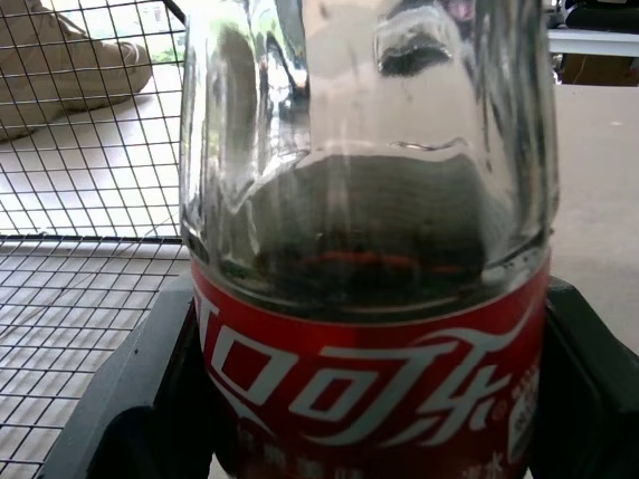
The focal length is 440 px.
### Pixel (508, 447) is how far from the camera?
6.2 centimetres

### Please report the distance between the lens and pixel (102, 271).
24.0 centimetres

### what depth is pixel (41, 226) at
28.4 centimetres

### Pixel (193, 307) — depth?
7.0 centimetres

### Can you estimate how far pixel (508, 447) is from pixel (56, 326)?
20.6 centimetres

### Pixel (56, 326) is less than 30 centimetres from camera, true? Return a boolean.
true

